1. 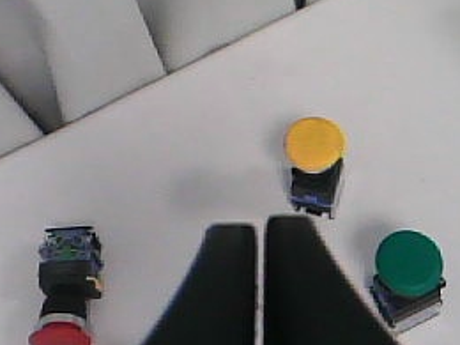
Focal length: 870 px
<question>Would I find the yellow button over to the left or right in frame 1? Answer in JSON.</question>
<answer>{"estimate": "right"}</answer>
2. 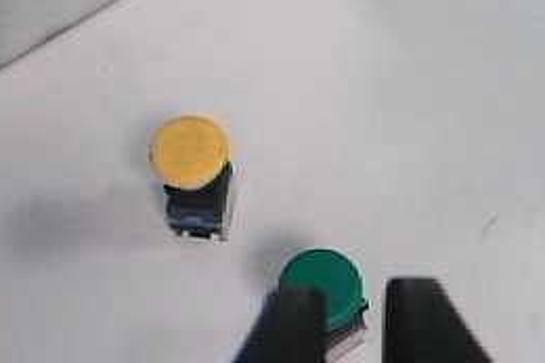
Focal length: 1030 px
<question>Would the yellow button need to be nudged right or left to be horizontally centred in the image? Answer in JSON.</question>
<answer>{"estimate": "right"}</answer>
